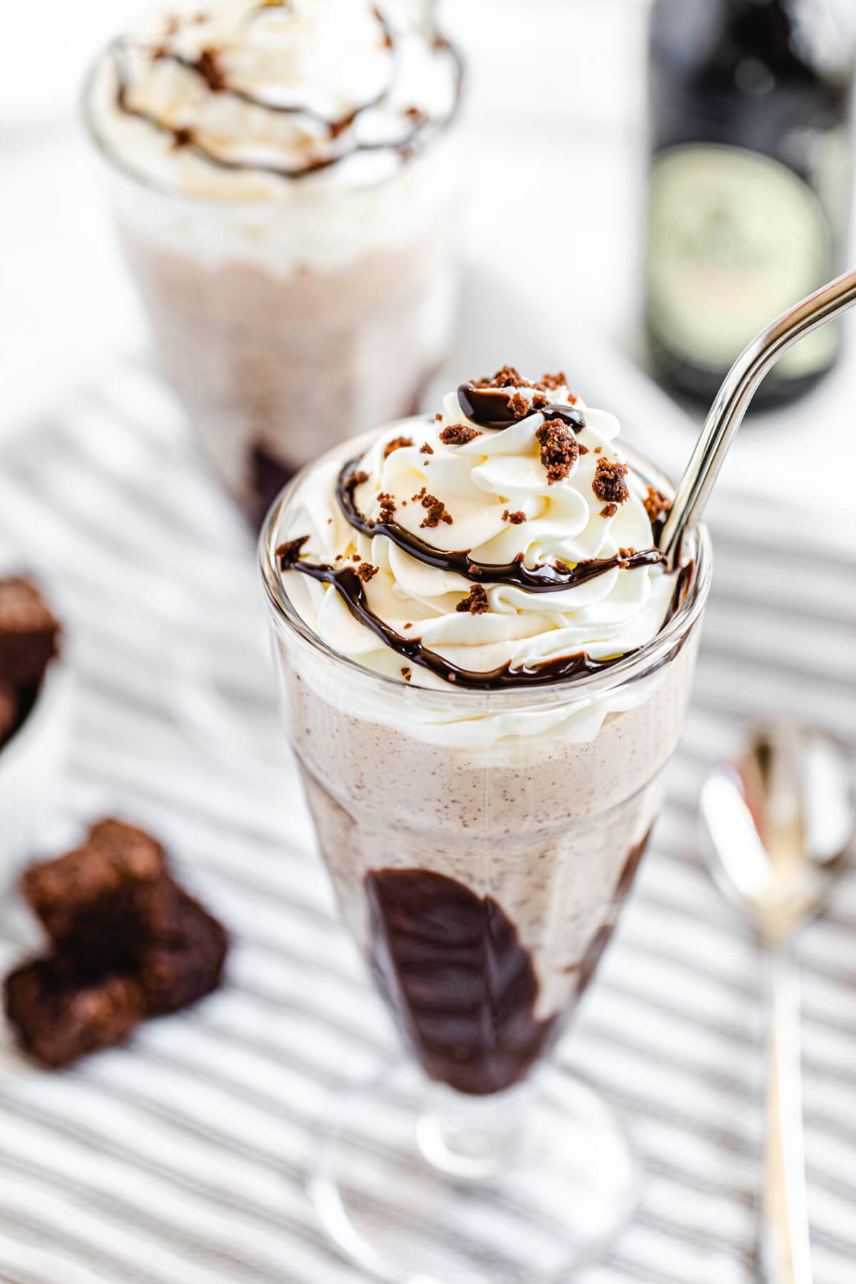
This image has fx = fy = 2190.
- would the blended chocolate drink seen at <483, 706> be more than 50 millimetres across
Write 1 for yes and 0 for no.
- 1
- The blended chocolate drink seen at <483, 706> — depth? Roughly is fine.
- approx. 397 millimetres
- Compute the norm of the vector from the blended chocolate drink seen at <483, 706> to the glass rim seen at <489, 696>. Roughly is fine.
- approx. 2 millimetres
- depth of the glass rim seen at <489, 696>
Roughly is fine.
- approx. 397 millimetres
- Work out how long the glass rim seen at <489, 696> is. Roughly is fine.
- approx. 78 millimetres
